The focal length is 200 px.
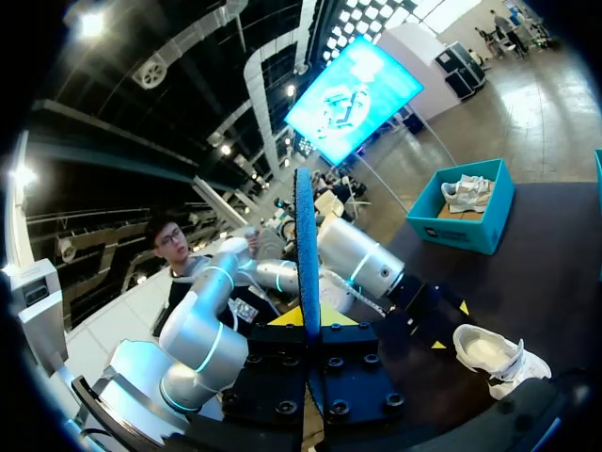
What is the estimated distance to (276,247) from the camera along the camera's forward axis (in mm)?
3255

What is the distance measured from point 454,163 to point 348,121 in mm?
975

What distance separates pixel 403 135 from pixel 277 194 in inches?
187.11

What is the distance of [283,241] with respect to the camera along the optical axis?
3.32 meters

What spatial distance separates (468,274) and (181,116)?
5.39 m

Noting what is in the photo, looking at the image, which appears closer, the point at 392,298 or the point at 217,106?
the point at 392,298

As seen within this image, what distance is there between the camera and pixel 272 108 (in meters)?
5.54

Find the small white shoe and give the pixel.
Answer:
(494, 353)

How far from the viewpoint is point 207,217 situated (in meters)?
6.59

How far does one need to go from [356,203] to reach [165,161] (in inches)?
197.43

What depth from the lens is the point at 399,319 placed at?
1.897ft

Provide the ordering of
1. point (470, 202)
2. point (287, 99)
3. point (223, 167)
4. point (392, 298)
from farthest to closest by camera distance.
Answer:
point (223, 167) > point (287, 99) > point (470, 202) > point (392, 298)

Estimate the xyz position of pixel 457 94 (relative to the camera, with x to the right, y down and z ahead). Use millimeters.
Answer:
(3894, -3723, 3319)

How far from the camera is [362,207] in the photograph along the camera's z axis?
4.30 m

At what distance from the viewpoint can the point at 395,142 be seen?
5501 mm

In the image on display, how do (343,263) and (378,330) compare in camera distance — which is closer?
(343,263)

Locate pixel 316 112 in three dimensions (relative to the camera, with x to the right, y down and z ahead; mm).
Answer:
(18, -984, 1430)

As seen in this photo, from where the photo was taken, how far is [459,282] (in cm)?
47.4
